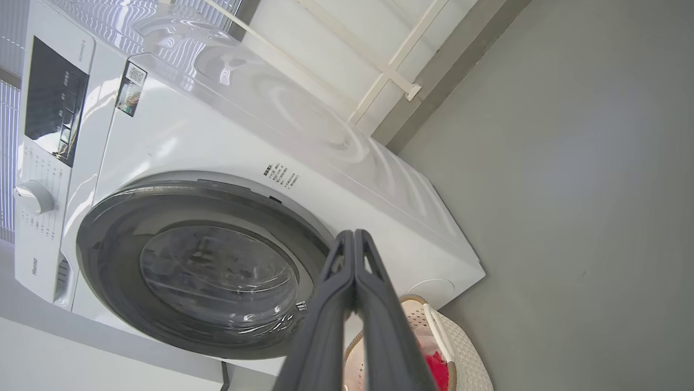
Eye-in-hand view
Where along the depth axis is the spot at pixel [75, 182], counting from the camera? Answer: 38.4 centimetres
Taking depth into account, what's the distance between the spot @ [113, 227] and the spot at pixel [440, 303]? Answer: 59.0 centimetres
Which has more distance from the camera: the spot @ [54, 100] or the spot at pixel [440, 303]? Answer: the spot at pixel [440, 303]
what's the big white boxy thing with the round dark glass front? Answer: It's a front-loading washing machine.
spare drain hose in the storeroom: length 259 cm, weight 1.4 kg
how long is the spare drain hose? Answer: The spare drain hose is 259 cm long.
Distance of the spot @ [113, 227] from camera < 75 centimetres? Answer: yes
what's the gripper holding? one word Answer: Nothing
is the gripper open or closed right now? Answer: Closed or nearly closed
